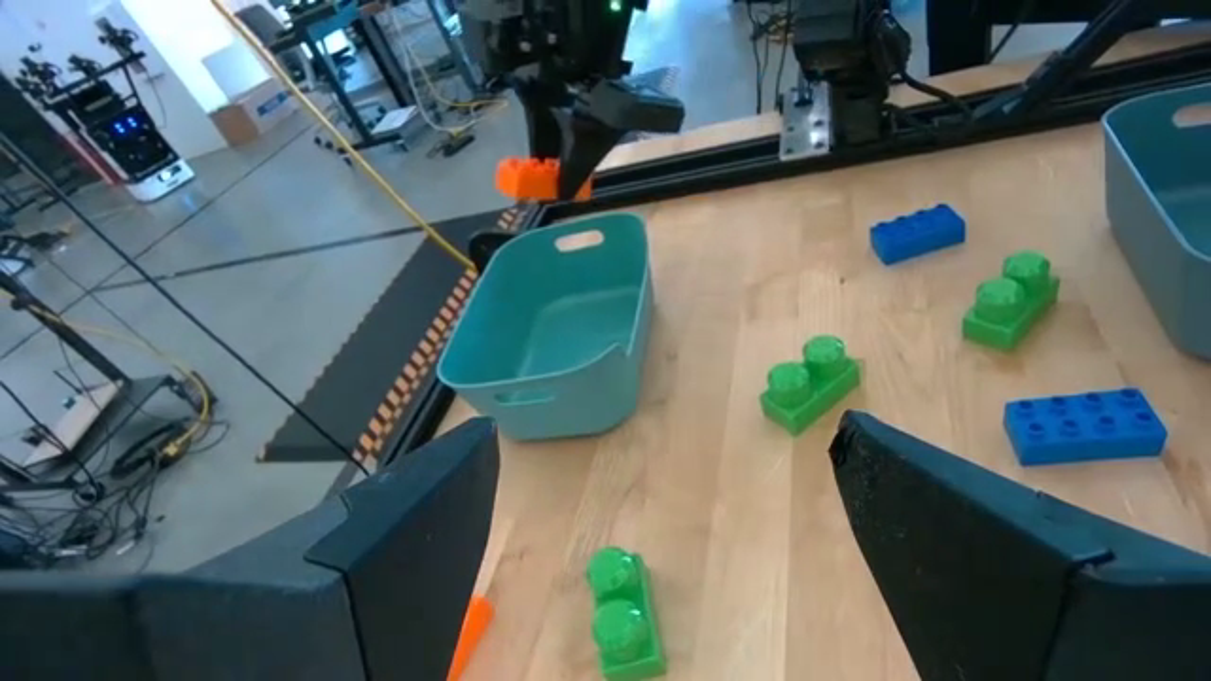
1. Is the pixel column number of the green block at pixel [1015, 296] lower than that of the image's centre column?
No.
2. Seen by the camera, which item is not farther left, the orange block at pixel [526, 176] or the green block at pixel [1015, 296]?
The green block.
